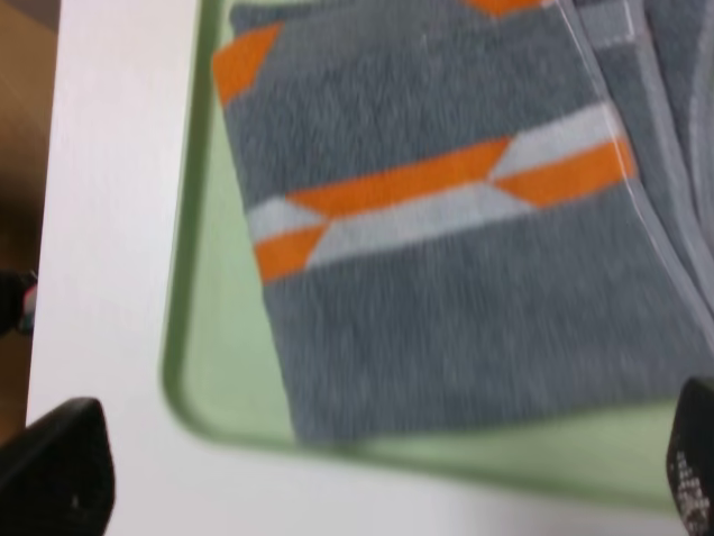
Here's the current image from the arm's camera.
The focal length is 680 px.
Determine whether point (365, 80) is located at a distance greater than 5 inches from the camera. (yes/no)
Yes

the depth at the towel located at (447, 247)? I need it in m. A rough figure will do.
The towel located at (447, 247) appears at a camera distance of 0.26 meters.

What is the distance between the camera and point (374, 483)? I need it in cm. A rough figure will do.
Looking through the camera, point (374, 483) is about 27 centimeters away.

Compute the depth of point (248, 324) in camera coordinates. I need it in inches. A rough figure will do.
Seen from the camera, point (248, 324) lies at a depth of 12 inches.

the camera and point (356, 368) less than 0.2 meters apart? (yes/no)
No

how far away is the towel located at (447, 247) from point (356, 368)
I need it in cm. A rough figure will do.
The distance from point (356, 368) to the towel located at (447, 247) is 6 centimeters.

